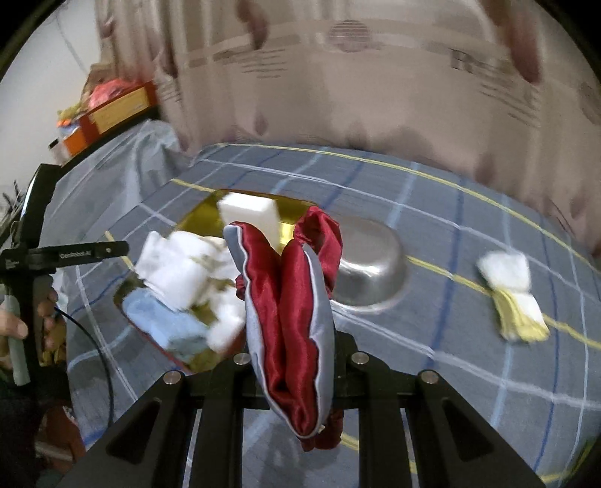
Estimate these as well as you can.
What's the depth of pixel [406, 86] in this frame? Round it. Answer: 31 cm
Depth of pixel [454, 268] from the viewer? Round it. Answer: 25 cm
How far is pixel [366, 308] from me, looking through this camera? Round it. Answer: 23 cm
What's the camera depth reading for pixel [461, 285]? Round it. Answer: 23 cm
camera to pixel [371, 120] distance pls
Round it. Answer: 40 cm
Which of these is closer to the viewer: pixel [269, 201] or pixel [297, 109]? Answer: Pixel [269, 201]
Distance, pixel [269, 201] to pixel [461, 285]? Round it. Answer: 25 cm
